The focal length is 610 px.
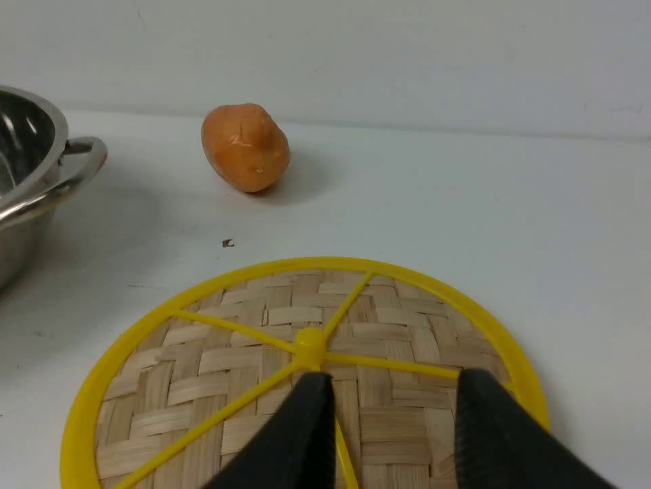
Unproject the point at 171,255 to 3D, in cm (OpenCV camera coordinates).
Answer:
(-10.4, 0.7, 42.9)

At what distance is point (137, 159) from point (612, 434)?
431mm

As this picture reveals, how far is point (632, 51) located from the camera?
0.512 m

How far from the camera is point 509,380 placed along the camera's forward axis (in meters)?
0.296

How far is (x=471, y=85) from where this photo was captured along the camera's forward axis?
559mm

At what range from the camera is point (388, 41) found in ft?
1.810

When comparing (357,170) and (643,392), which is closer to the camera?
(643,392)

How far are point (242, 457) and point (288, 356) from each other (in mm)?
214

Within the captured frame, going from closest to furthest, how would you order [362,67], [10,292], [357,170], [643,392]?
[643,392] → [10,292] → [357,170] → [362,67]

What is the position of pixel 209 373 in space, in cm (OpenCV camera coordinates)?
(-5.4, 6.1, 29.5)

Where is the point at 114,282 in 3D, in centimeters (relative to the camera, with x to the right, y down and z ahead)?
(-13.3, 2.5, 40.5)

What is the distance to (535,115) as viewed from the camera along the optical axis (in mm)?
563

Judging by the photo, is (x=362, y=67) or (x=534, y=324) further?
(x=362, y=67)

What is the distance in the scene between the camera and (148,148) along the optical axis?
571 millimetres

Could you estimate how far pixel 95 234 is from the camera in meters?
0.454

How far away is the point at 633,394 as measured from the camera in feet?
1.013

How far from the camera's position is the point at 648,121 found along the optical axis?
54.4 cm

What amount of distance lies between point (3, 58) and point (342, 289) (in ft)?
1.592

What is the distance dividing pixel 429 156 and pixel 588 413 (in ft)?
0.970

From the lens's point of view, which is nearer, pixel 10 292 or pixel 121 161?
pixel 10 292

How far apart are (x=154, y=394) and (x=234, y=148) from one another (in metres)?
0.216

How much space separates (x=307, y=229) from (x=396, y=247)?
68mm

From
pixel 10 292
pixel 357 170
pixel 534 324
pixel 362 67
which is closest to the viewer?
pixel 534 324
